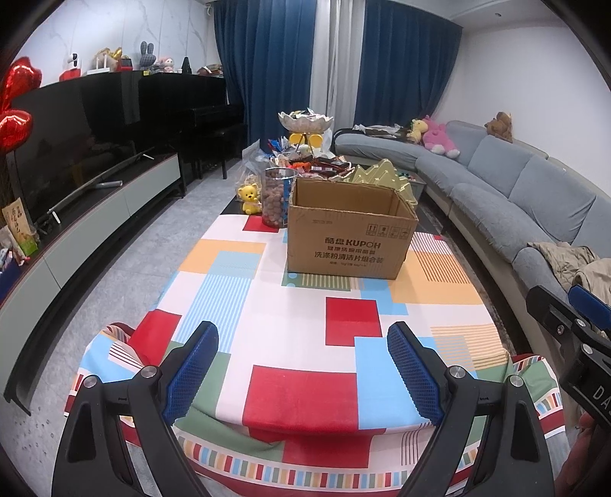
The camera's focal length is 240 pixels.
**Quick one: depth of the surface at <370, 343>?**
35.6 centimeters.

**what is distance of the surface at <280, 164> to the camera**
72.6 centimeters.

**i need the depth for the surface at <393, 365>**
32.2 centimeters.

